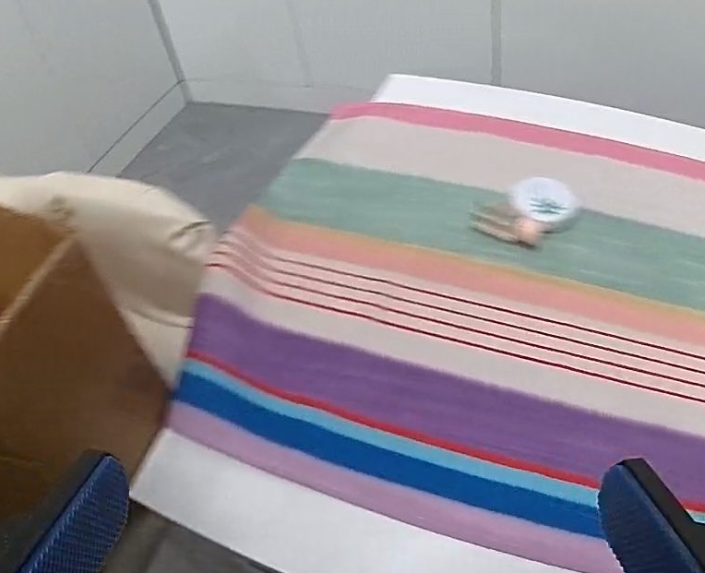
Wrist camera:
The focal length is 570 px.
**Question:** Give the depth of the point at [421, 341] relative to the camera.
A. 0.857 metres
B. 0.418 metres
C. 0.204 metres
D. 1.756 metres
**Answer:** B. 0.418 metres

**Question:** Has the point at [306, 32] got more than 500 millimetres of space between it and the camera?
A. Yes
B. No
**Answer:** A. Yes

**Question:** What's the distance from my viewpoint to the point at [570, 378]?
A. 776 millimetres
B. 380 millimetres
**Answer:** B. 380 millimetres

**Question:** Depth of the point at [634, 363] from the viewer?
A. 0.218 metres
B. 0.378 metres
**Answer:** B. 0.378 metres

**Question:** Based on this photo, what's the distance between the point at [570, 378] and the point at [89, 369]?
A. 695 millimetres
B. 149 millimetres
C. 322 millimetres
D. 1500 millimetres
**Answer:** C. 322 millimetres

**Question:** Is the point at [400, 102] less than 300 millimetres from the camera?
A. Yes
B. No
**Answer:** B. No

